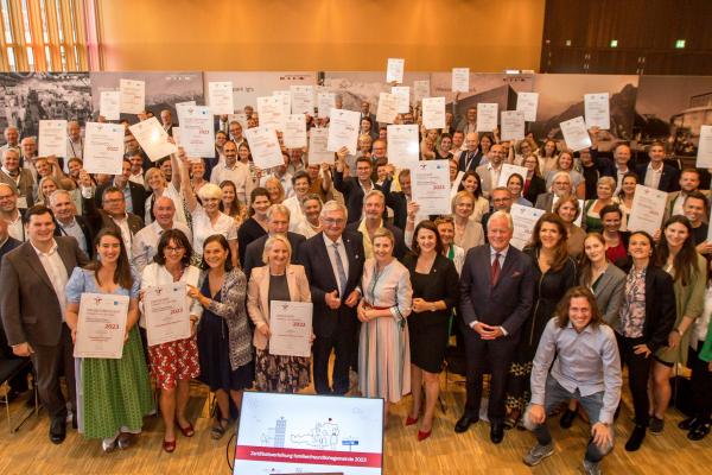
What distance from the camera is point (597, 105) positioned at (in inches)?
267

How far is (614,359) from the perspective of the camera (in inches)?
130

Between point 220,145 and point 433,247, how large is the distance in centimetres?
416

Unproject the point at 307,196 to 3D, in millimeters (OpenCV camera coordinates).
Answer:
(-410, -349, 4520)

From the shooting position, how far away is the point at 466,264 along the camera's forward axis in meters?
3.74

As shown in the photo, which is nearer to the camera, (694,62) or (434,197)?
(434,197)

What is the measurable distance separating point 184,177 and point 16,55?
7644 mm

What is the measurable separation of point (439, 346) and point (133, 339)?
2100 millimetres

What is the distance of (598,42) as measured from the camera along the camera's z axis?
34.4 feet

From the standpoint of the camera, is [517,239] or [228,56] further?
[228,56]

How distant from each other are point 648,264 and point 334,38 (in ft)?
31.7

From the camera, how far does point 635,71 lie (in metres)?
10.3

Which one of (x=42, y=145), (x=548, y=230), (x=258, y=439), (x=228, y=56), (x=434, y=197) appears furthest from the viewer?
(x=228, y=56)

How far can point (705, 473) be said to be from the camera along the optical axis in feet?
11.9

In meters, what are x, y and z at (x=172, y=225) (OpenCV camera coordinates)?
(-1.46, -0.10, 4.23)

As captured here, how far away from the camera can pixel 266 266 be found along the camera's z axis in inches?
142

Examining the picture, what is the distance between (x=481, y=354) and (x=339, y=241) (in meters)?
1.29

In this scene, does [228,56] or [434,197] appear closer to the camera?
[434,197]

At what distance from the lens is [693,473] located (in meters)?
3.62

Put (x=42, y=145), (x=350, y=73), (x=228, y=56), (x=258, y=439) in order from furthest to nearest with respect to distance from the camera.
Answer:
(x=228, y=56), (x=350, y=73), (x=42, y=145), (x=258, y=439)

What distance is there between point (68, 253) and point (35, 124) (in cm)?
692

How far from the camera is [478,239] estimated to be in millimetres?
4434

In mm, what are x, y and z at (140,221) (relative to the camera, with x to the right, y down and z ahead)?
(-1856, -138, 4570)
